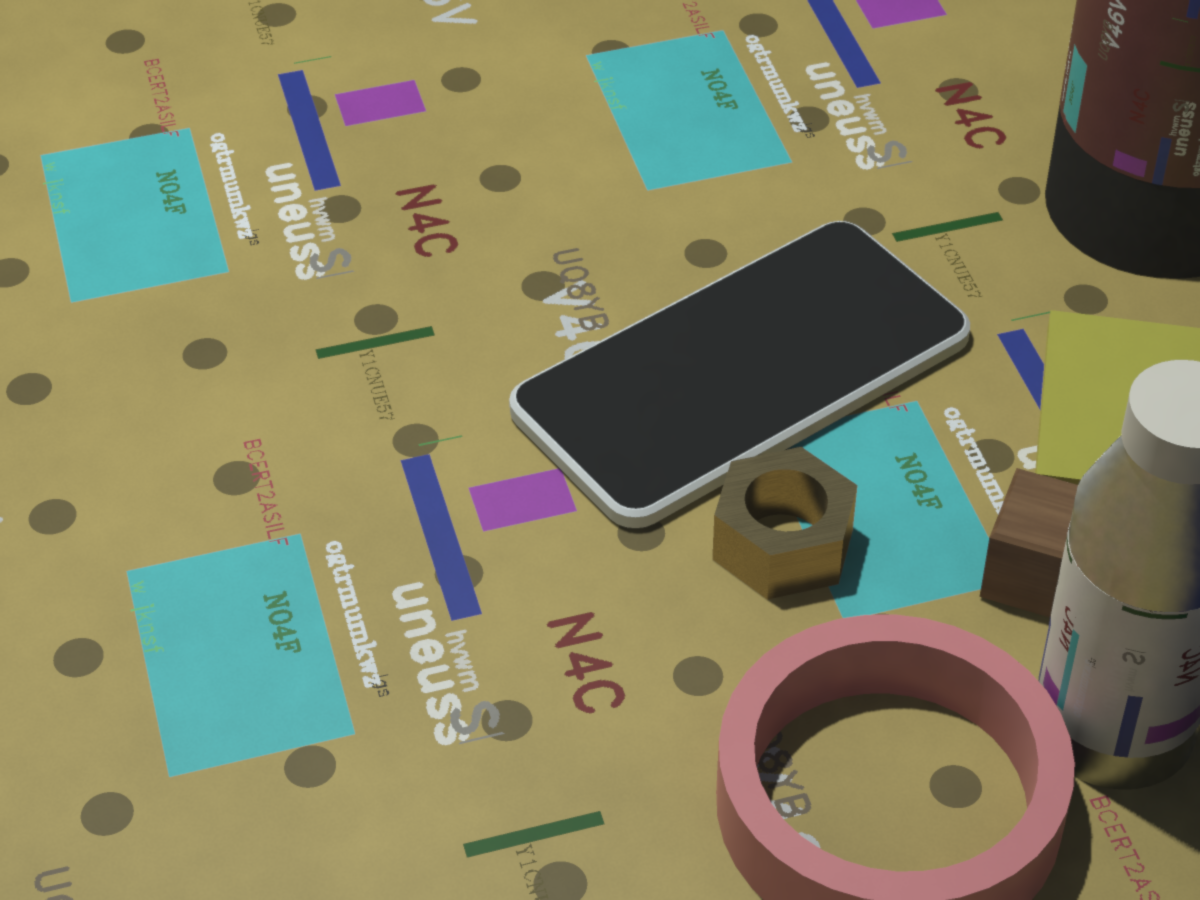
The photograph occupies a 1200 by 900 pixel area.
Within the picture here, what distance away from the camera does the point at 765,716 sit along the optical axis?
684 millimetres

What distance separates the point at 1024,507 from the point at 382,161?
0.906ft

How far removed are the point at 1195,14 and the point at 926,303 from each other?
126mm

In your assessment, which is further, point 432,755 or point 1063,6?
point 1063,6

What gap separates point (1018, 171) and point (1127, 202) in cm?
6.3

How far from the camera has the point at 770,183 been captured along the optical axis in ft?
2.827

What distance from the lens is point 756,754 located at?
2.254ft

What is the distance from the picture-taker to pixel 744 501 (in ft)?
2.407

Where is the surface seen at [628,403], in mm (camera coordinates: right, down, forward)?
(9, -15, 778)

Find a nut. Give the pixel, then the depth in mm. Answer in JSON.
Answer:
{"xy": [784, 494], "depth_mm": 751}

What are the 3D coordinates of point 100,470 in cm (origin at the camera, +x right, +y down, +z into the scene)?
(-15.5, 0.6, 77.1)

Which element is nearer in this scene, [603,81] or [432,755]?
[432,755]

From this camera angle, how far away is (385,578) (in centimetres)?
74.1

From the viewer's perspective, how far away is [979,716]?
2.295ft

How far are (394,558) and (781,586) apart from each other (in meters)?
0.116

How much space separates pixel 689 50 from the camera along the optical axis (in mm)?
912

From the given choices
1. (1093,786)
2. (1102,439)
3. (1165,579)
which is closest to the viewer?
(1165,579)

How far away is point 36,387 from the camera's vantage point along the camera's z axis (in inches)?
31.33

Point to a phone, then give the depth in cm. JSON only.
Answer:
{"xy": [736, 371], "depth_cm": 78.8}
